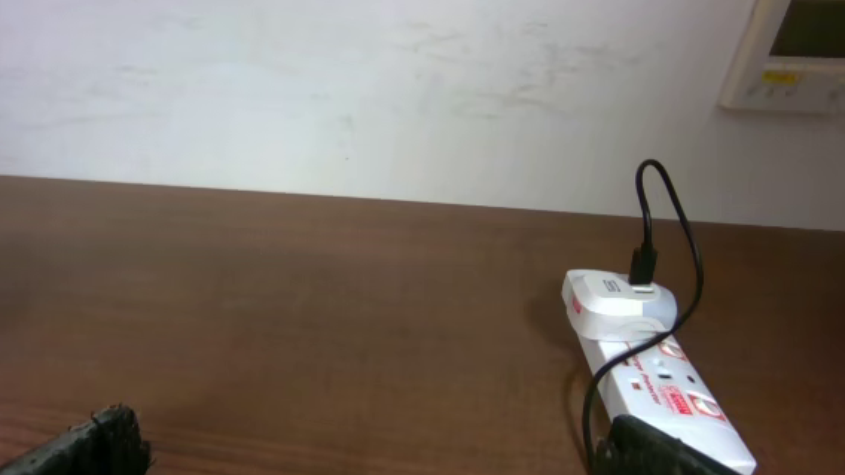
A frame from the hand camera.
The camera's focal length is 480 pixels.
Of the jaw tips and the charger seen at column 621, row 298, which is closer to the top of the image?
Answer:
The charger seen at column 621, row 298
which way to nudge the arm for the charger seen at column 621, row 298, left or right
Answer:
Right
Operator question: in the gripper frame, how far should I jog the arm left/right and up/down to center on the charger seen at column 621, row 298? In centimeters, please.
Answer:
Right by 17.1 centimeters, down by 9.6 centimeters
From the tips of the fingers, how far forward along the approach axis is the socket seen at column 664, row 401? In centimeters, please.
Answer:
16.4 centimeters
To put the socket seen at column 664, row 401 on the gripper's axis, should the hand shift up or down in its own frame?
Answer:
Down
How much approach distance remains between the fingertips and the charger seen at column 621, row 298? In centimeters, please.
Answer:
22.6 centimeters
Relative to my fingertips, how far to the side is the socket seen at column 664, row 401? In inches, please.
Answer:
Right by 7.0 inches
